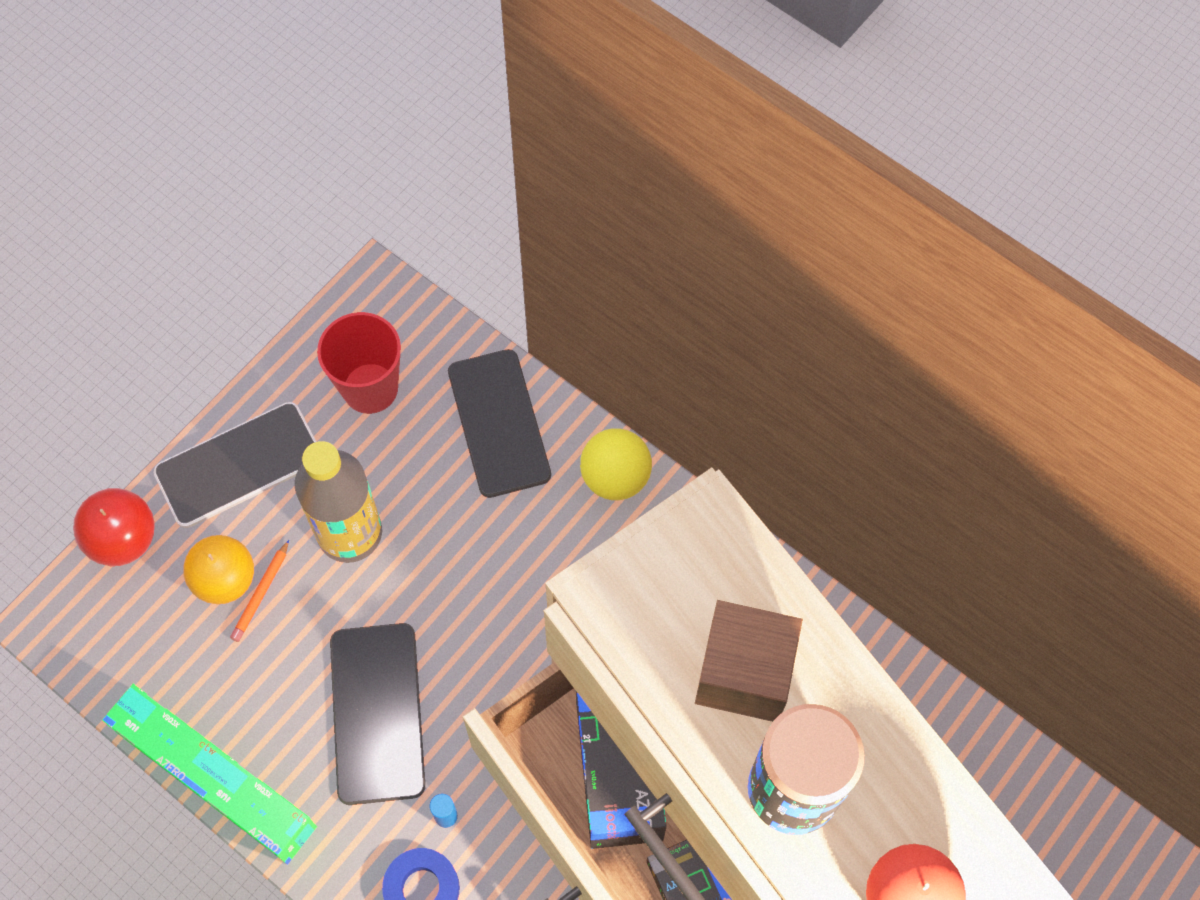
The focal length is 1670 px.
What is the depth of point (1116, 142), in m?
2.527
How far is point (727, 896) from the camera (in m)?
1.384
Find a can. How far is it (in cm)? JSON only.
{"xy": [805, 769], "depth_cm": 107.7}
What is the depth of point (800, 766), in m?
1.078
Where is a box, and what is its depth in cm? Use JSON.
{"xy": [210, 773], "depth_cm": 141.3}
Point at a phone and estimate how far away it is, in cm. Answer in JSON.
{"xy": [499, 423], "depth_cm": 158.3}
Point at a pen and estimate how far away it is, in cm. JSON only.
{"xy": [259, 593], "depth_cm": 151.5}
